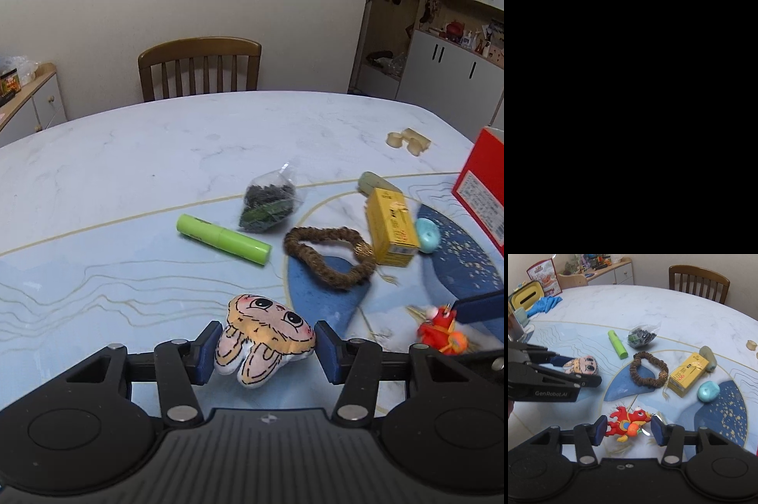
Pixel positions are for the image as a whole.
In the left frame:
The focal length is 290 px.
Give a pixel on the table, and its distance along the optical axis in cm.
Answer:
(116, 163), 32.0 cm

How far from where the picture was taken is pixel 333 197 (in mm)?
291

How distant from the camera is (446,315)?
0.488ft

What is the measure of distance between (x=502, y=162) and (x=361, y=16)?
120.1 cm

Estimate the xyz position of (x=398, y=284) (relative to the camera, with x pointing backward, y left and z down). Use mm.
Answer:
(-223, -124, 27)

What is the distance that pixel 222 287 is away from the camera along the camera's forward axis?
21.6 centimetres

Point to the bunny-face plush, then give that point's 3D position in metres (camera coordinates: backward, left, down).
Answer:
(265, 341), at (-0.126, -0.006, 0.040)

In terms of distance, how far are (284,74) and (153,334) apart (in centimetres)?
124.2

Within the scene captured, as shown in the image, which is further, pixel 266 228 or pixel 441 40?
pixel 441 40

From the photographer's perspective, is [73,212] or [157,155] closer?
[73,212]

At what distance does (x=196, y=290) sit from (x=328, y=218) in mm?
141

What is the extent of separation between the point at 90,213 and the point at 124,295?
4.50 inches

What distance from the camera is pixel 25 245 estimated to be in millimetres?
233

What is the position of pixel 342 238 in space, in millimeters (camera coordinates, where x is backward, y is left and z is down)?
(-239, -76, -12)

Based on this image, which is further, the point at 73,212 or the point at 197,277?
the point at 73,212

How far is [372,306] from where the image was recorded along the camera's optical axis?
20.9 centimetres

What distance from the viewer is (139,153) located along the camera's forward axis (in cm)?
33.4

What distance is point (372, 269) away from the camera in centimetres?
21.7

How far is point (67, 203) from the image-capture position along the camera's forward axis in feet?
0.894
